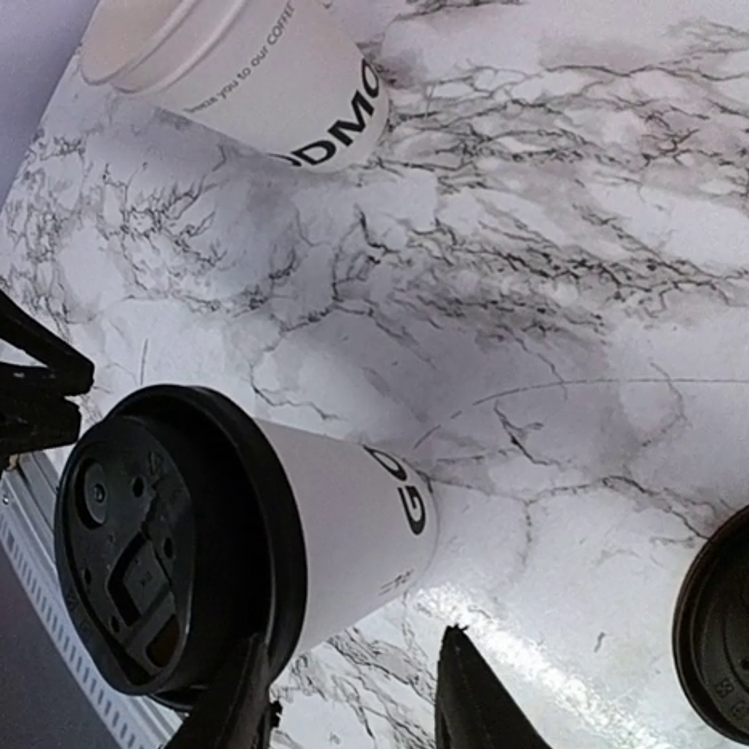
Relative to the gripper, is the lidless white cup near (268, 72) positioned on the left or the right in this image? Left
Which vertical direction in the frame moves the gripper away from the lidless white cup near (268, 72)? Down
